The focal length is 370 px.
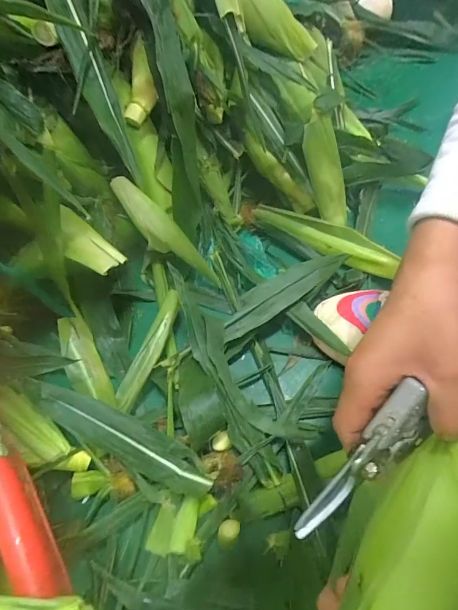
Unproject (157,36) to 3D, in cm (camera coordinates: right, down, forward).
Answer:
(-7.5, -28.2, 38.6)

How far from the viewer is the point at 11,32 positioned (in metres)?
0.376

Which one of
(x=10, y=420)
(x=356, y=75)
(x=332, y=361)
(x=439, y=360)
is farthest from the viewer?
(x=356, y=75)

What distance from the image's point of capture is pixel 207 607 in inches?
12.39

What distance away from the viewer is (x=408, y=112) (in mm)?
659

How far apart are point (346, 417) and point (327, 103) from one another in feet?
1.334

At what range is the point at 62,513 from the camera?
391mm

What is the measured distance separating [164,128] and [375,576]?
51.2 centimetres

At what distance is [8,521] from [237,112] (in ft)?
1.611

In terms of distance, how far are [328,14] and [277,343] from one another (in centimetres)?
64.3

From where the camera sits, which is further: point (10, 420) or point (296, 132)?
point (296, 132)

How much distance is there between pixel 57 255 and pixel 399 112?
0.627 meters

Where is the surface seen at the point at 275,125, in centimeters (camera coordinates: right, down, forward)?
(6.4, -24.5, 50.3)

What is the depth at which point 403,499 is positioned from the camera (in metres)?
0.210

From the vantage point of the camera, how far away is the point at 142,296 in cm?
51.2

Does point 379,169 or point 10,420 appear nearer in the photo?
point 10,420

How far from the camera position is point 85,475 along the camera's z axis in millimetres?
389

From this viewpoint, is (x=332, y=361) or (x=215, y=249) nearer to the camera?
(x=332, y=361)

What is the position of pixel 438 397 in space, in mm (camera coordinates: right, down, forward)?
(112, 50, 197)

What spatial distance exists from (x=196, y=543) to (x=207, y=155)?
463mm

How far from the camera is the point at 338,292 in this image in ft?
1.555

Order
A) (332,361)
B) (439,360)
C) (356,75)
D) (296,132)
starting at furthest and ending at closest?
(356,75) > (296,132) > (332,361) > (439,360)

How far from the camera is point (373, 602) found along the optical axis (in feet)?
0.605
